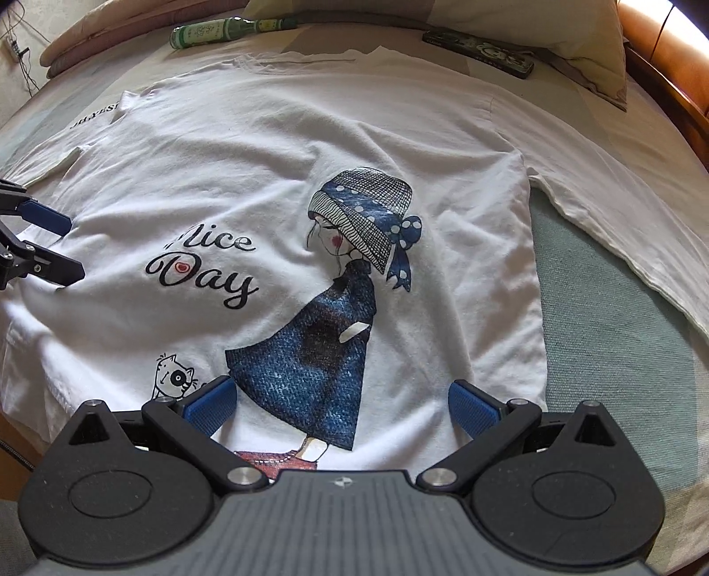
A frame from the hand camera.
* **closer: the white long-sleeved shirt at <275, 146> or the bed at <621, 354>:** The bed
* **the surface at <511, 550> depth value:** 35 mm
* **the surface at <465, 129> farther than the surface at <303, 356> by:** 73 mm
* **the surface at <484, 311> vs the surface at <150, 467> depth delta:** 108 mm
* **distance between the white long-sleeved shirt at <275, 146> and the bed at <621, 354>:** 273 mm
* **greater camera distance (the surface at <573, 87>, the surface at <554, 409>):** The surface at <573, 87>
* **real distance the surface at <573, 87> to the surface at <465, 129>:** 297 mm
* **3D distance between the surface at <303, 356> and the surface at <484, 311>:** 95 mm
